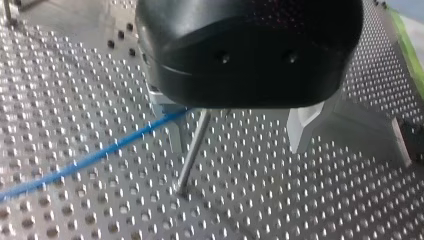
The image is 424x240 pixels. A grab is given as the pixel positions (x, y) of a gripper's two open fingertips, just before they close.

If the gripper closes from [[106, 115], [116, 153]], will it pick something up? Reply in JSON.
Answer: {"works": false, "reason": "slips"}

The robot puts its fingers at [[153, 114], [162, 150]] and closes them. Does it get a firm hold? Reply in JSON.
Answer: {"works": true}

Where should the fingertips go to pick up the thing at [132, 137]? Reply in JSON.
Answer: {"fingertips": [[84, 153], [167, 130]]}

